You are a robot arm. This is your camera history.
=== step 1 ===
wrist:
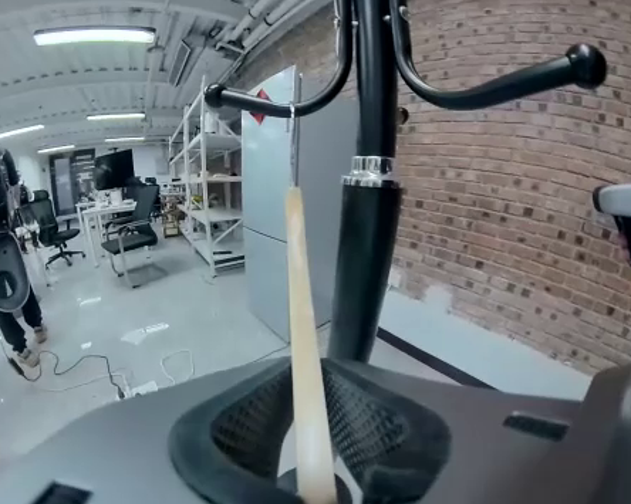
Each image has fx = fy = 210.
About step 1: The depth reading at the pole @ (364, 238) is 164 millimetres.
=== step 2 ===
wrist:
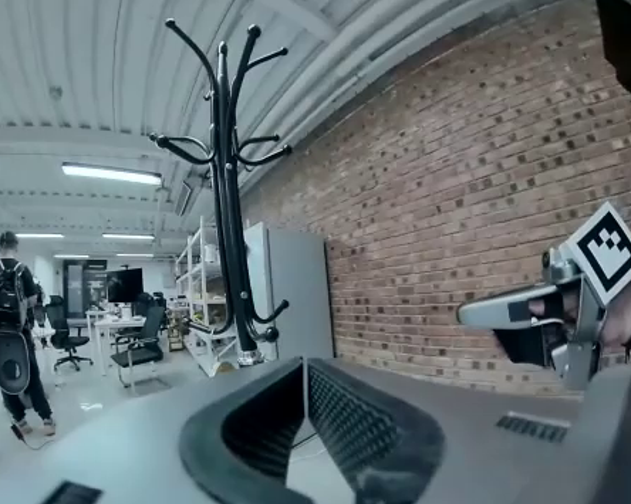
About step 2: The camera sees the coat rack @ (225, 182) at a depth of 379 millimetres.
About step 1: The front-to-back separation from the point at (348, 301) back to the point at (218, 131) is 1675 millimetres.
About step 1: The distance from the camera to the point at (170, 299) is 1651 millimetres.
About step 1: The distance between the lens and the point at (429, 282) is 1142 millimetres.
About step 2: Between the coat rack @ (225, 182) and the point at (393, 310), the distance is 1199 millimetres.
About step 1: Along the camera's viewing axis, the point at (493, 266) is 880 millimetres out.
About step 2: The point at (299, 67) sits 1564 millimetres from the camera.
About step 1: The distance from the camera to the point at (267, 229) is 1170 millimetres.
